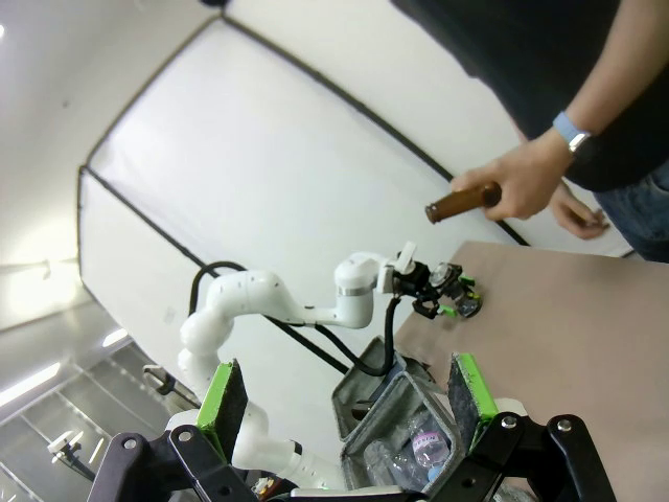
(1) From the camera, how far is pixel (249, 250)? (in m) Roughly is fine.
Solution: about 1.5 metres
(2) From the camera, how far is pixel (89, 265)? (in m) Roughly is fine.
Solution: about 1.7 metres
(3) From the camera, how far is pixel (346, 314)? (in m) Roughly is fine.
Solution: about 0.9 metres
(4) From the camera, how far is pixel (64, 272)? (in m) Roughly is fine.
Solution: about 2.2 metres
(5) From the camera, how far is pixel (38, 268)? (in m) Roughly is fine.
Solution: about 1.9 metres
